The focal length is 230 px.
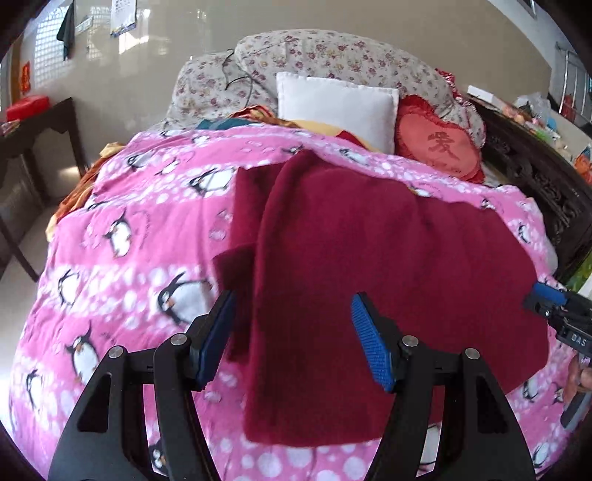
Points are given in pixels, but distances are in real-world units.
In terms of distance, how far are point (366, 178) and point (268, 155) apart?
0.12 meters

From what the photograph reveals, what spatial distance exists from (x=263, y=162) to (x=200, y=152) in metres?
0.10

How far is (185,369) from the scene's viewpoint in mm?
64

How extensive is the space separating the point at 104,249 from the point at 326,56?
32.65 inches

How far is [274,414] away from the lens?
108 millimetres

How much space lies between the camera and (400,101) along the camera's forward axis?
25.54 inches

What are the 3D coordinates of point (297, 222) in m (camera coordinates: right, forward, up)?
(0.003, 0.167, 0.014)

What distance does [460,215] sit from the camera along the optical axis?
213 millimetres

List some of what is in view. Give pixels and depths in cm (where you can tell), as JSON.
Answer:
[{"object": "dark wooden table", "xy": [37, 130]}, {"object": "white pillow", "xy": [337, 107], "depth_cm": 58.3}, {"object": "red heart cushion", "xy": [440, 148], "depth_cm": 61.5}, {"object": "dark red garment", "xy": [370, 259], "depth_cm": 16.9}, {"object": "pink penguin quilt", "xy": [130, 259], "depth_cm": 17.9}, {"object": "floral bolster", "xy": [333, 56], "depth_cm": 58.6}]

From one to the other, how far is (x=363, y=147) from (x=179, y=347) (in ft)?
2.01

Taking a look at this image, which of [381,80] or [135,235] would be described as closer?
[135,235]

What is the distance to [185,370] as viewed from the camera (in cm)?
6.4

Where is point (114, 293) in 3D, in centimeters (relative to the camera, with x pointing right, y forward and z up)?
(-17.1, 16.5, -4.9)

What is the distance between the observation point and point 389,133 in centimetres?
63.2

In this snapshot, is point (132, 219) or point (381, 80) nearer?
point (132, 219)

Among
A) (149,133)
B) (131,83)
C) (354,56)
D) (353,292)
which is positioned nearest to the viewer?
(353,292)

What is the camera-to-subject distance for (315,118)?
58.9 cm

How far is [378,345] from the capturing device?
0.08 m
